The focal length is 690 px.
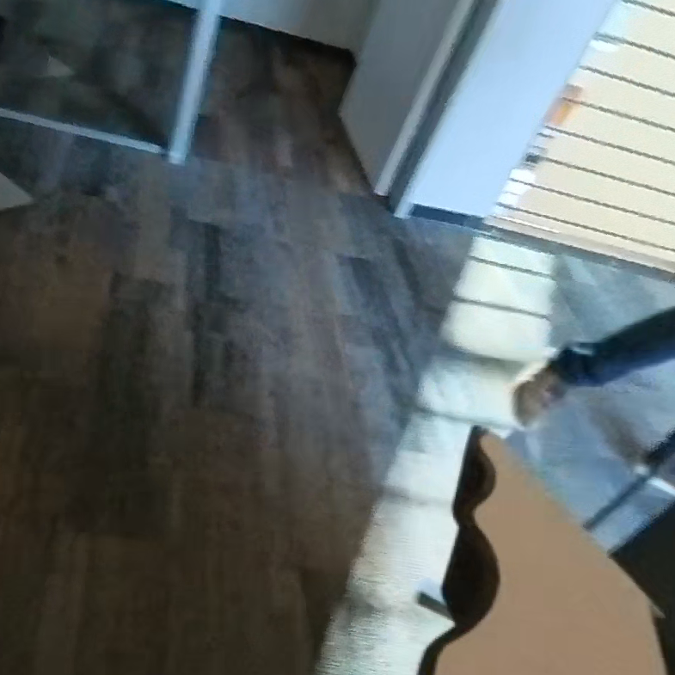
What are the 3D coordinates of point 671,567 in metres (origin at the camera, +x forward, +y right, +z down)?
(1.165, 0.501, 0.376)

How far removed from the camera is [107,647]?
3.689 ft

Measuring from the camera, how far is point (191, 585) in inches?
51.49

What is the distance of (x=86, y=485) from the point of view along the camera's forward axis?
140.6cm

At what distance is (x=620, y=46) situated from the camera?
3.059 m

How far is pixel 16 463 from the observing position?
4.520ft

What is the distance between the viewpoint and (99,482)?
142.8 cm

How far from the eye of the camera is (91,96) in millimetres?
3091

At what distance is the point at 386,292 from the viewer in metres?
2.598

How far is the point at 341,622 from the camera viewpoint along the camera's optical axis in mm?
1381
